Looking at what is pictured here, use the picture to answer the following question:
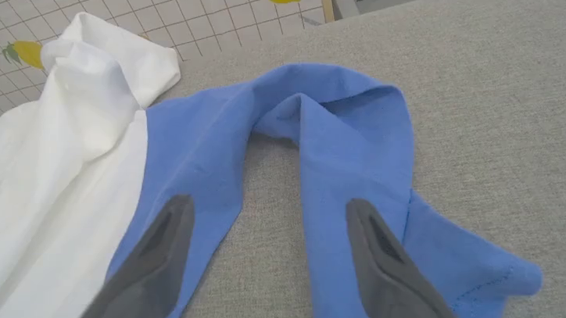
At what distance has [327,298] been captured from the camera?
0.542 ft

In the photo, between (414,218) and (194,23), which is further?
(194,23)

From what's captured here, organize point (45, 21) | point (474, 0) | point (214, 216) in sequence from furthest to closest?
1. point (45, 21)
2. point (474, 0)
3. point (214, 216)

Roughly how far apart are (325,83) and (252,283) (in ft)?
0.414

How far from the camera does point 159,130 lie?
27.3cm

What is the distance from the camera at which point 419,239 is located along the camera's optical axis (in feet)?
0.587

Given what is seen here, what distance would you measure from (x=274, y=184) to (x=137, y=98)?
14.9cm

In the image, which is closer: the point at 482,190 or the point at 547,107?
the point at 482,190

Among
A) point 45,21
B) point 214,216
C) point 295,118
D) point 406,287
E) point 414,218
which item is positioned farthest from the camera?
point 45,21

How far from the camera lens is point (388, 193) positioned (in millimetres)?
195

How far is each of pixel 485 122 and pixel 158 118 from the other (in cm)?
21.4

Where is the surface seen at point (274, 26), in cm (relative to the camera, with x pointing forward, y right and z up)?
(87.0, -1.8, 29.6)

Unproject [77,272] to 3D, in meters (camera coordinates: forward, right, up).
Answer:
(0.213, -0.119, -0.066)

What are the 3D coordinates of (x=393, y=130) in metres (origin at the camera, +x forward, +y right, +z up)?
(0.227, 0.063, 0.016)

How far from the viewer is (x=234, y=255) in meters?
0.203

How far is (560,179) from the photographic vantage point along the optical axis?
0.651 ft

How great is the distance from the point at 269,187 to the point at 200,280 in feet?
0.219

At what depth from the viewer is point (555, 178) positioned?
200mm

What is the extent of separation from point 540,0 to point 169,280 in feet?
1.159

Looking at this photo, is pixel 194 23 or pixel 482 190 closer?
pixel 482 190

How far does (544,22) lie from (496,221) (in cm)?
18.2

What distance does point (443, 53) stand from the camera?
28.5 centimetres

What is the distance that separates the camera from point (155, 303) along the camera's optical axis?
0.251ft
